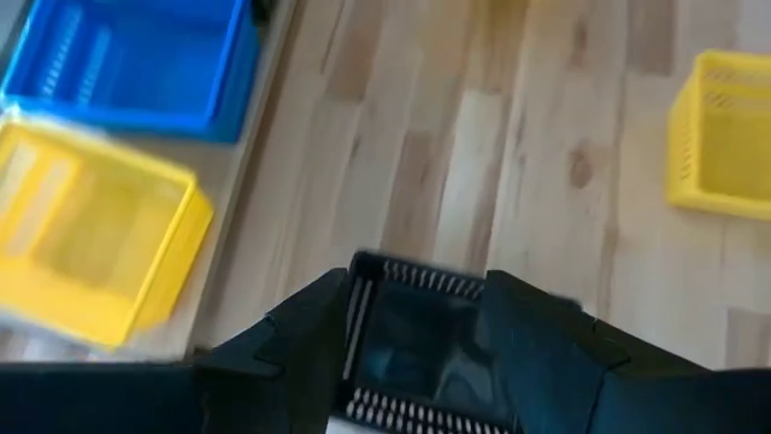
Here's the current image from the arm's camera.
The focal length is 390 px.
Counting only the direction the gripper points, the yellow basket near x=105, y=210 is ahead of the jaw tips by 0.193 metres.
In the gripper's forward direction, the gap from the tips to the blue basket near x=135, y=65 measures 0.264 metres.
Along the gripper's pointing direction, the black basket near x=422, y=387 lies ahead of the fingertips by 0.142 metres.
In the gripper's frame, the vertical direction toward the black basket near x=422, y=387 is down.
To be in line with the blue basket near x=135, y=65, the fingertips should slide 0.231 metres to the left.
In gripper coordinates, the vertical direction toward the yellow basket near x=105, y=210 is down.
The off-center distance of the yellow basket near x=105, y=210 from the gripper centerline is 0.235 metres to the left.
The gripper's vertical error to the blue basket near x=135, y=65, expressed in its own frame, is 0.067 metres up.
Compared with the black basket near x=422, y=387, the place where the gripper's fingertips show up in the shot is higher.
